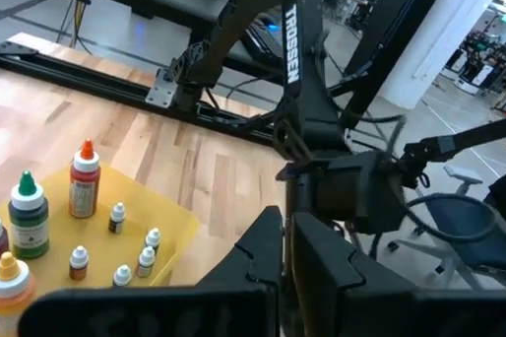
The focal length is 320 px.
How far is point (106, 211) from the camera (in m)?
0.453
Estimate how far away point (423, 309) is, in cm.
3.7
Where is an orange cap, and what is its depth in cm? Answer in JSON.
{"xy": [88, 148], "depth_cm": 37.9}
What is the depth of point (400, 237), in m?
2.131
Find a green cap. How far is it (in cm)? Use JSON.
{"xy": [27, 189], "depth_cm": 31.5}
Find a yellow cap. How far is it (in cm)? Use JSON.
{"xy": [7, 266], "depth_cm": 25.1}
